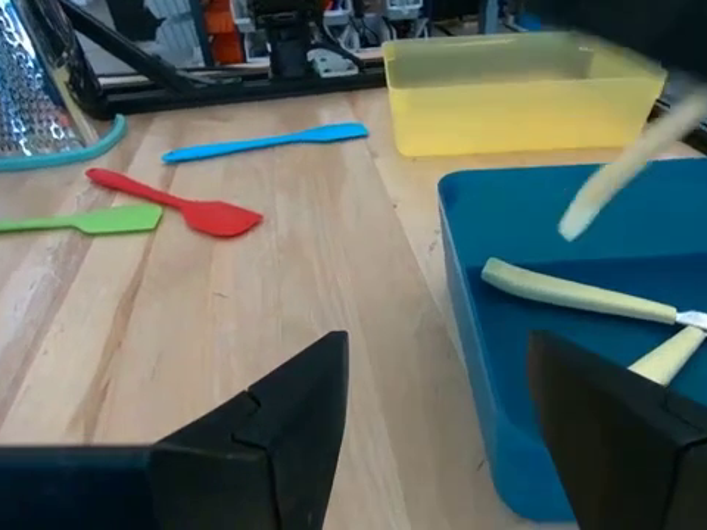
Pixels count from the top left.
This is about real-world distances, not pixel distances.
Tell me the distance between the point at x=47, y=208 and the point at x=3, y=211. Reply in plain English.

They're about 37 mm apart.

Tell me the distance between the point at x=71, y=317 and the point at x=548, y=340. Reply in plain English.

They're about 309 mm apart.

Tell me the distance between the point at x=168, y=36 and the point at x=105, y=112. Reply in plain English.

They're about 2601 mm apart.

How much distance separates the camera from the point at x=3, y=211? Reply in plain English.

That's 435 mm.

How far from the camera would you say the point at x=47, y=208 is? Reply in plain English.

The camera is 434 mm from the point at x=47, y=208.

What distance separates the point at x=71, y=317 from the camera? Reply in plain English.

The depth is 314 mm.

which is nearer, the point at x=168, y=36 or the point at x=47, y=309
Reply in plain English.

The point at x=47, y=309 is the nearer one.

